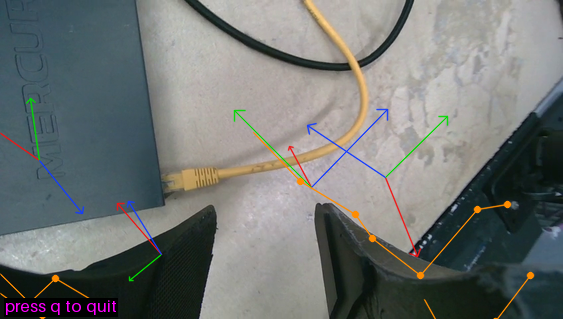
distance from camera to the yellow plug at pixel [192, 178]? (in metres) 0.175 m.
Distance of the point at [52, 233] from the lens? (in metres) 0.162 m.
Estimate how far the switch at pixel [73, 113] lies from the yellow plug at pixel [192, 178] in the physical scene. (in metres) 0.069 m.
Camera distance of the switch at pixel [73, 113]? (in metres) 0.144 m.
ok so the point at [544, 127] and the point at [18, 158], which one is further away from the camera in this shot The point at [544, 127].
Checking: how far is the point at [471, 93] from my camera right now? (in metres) 0.301 m.
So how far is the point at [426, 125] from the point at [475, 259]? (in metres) 0.155 m.
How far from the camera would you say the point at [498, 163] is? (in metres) 0.317 m.
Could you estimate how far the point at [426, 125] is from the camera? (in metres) 0.276 m.
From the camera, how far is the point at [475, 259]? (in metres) 0.300 m.
